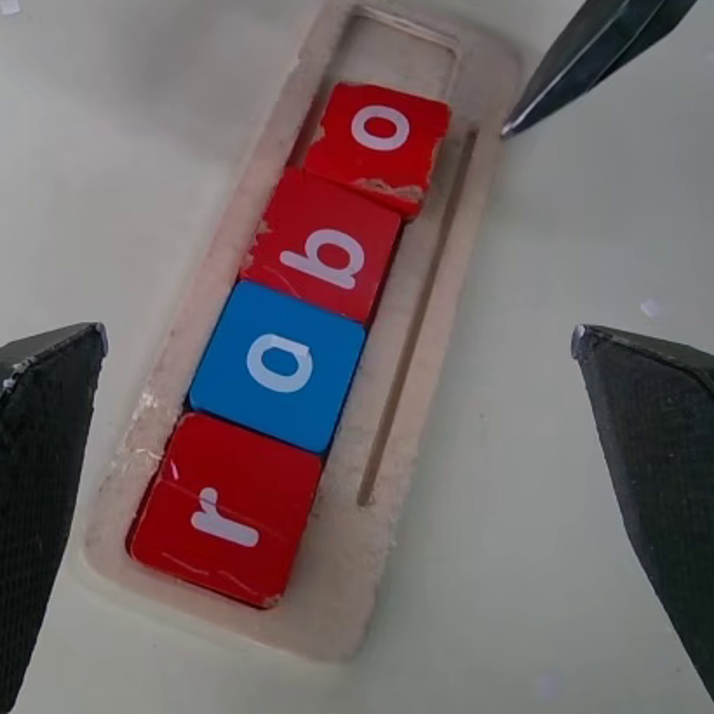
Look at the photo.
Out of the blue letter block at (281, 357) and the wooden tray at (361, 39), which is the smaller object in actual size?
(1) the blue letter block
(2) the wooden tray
1
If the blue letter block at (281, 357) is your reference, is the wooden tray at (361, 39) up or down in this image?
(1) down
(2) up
2
